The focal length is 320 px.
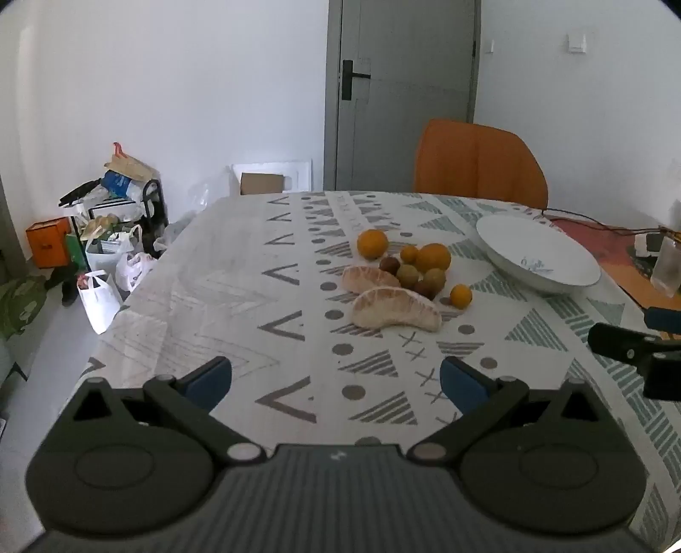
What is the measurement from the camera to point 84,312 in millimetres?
1393

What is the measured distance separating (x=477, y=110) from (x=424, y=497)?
6.425ft

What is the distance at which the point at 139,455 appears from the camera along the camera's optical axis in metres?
0.049

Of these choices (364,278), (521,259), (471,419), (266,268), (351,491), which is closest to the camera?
(351,491)

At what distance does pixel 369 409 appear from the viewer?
214 mm

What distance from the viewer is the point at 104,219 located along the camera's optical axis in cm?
149.2

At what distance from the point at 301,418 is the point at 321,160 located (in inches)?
65.34

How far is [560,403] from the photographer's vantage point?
0.066 m

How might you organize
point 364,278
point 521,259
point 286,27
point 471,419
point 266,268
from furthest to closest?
point 286,27, point 521,259, point 266,268, point 364,278, point 471,419

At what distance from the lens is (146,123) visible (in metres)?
1.395

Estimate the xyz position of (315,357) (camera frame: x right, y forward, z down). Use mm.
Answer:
(-18, 256, 60)

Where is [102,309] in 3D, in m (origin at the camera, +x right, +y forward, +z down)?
(-1.055, 1.130, 0.115)

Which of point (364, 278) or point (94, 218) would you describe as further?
point (94, 218)

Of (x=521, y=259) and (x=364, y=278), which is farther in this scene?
(x=521, y=259)

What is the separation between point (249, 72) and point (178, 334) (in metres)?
1.615

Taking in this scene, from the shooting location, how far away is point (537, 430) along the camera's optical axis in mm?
57

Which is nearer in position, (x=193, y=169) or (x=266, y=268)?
(x=266, y=268)

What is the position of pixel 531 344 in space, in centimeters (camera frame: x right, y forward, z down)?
(19.2, 26.9, 6.0)

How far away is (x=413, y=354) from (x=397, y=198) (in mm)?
398

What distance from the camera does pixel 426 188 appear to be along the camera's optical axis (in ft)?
2.531

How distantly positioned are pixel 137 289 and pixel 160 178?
5.369ft

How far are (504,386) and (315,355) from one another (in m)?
0.189

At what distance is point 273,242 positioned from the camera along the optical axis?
1.364 feet
